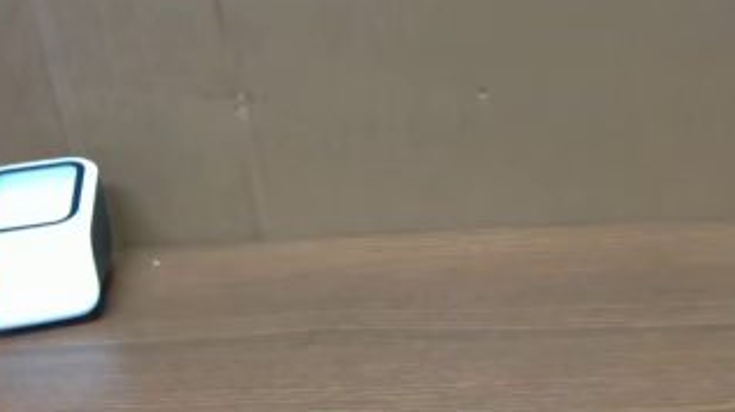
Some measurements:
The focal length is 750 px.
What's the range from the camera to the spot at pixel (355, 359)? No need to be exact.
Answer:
around 18 inches
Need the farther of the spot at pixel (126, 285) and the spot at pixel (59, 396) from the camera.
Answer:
the spot at pixel (126, 285)
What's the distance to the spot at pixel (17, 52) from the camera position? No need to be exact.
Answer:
around 25 inches
